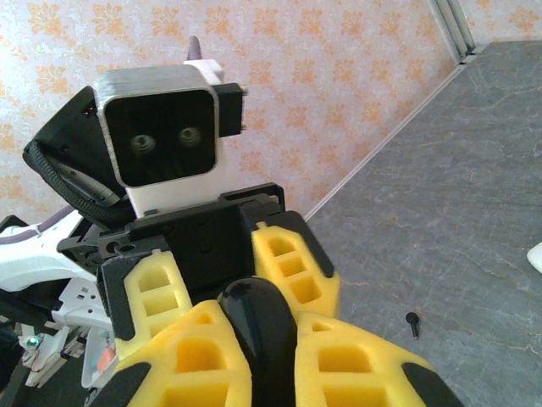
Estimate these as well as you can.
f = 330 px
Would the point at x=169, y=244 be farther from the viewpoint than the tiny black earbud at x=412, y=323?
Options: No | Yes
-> No
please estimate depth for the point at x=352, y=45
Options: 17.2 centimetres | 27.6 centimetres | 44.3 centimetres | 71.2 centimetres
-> 71.2 centimetres
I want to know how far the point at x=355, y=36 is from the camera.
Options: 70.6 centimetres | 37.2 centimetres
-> 70.6 centimetres
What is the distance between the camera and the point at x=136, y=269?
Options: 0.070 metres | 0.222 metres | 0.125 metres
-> 0.125 metres
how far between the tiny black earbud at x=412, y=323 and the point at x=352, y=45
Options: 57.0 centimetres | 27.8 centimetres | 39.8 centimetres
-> 57.0 centimetres
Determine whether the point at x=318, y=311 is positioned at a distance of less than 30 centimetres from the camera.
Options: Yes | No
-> Yes
